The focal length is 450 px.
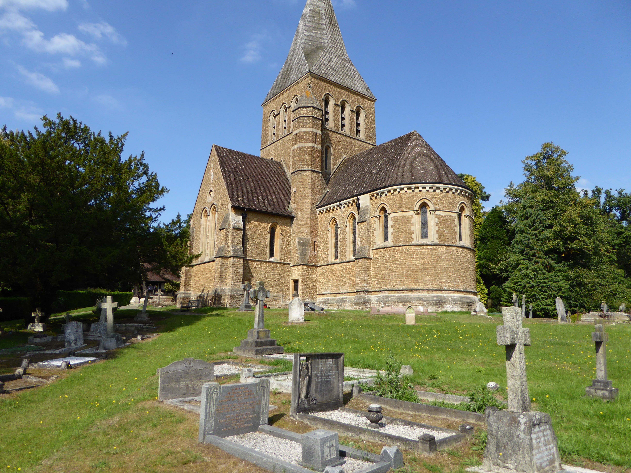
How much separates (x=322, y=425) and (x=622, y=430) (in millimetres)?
4002

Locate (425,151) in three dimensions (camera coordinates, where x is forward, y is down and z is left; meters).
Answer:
(27.73, -5.20, -6.72)

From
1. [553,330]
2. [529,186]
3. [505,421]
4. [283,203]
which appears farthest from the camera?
[529,186]

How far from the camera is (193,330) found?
19.0 metres

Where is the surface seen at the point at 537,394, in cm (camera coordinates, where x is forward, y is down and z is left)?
(780, 271, -381)

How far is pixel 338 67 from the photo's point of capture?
37.1 metres

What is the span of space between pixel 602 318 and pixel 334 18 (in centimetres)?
3217

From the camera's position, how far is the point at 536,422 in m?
4.98

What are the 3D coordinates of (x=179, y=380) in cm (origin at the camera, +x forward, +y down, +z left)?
(853, 270, 255)

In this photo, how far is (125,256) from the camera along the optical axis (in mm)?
19891

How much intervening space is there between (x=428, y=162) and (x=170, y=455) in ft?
78.5

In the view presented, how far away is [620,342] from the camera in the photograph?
1422 centimetres

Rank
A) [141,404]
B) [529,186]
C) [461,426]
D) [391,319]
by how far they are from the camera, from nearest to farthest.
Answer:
[461,426] < [141,404] < [391,319] < [529,186]

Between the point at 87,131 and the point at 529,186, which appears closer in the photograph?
the point at 87,131

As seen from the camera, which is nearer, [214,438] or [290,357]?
[214,438]

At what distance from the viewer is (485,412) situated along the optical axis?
549 cm

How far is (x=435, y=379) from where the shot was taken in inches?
366

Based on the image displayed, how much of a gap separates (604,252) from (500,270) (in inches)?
331

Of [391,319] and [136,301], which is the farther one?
[136,301]

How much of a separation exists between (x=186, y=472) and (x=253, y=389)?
167 cm

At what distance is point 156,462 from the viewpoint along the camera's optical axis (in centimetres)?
554

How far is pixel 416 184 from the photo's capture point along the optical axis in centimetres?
2555

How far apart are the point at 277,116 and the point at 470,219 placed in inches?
727
